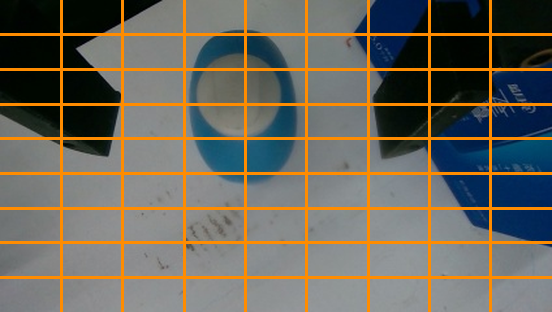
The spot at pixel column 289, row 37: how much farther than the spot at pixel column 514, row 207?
~76 mm.

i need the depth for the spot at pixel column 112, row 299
~278 mm.

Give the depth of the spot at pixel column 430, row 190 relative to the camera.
~300 mm.

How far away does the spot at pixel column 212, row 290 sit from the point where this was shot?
~282 mm.

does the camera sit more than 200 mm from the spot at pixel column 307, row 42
Yep.

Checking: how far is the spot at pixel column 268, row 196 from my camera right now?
~292 mm.

